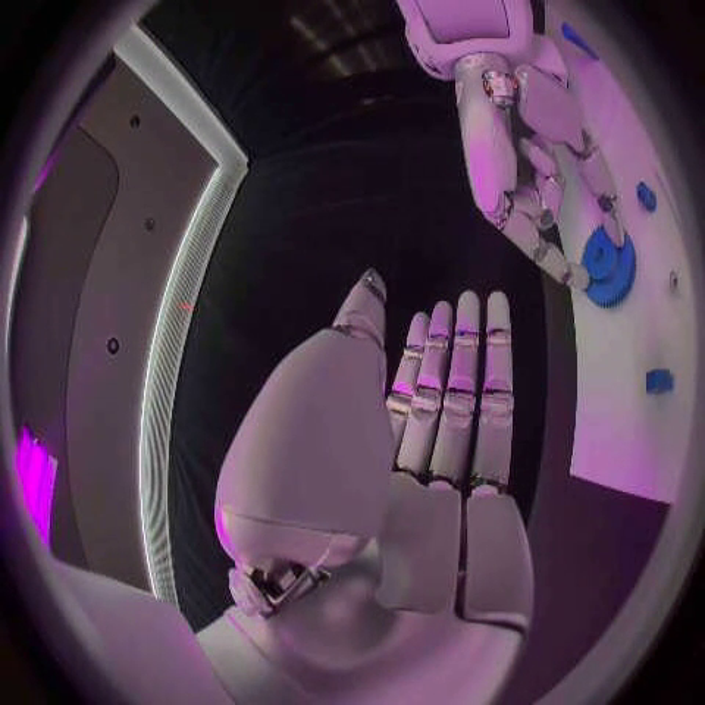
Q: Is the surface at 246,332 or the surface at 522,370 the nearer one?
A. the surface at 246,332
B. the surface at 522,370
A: B.
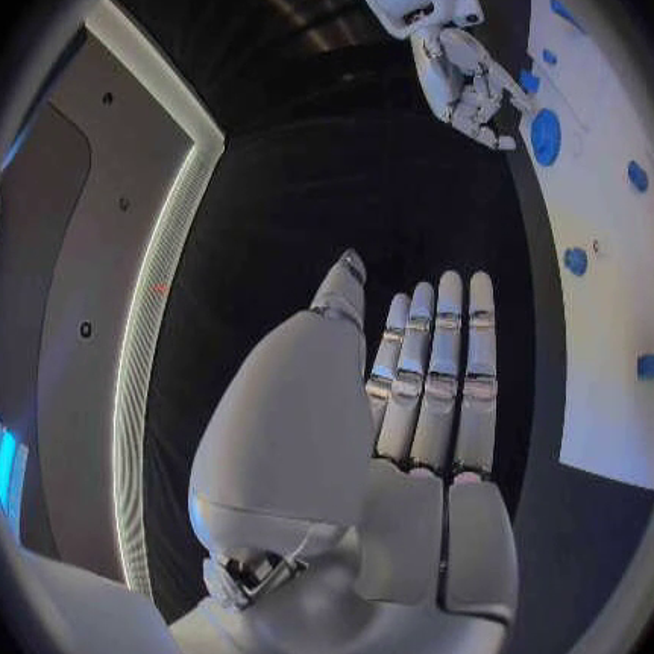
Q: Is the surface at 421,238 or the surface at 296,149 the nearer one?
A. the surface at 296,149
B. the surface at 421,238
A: B.
